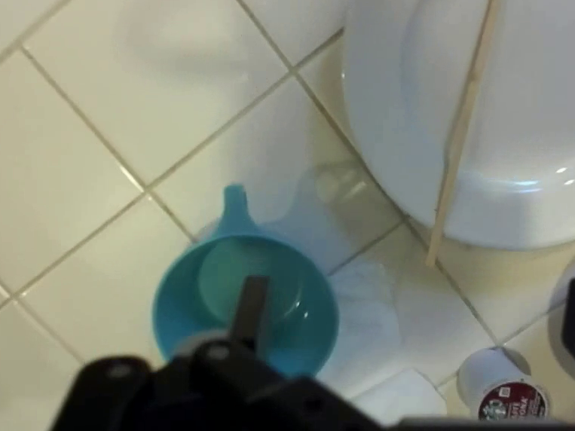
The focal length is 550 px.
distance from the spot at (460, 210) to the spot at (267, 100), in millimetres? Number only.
130
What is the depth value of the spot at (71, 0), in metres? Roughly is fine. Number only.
0.31
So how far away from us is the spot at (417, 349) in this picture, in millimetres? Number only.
362
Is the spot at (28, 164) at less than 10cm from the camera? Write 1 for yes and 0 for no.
0
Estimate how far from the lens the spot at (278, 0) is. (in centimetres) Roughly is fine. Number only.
31
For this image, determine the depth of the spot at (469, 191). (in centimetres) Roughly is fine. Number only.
32
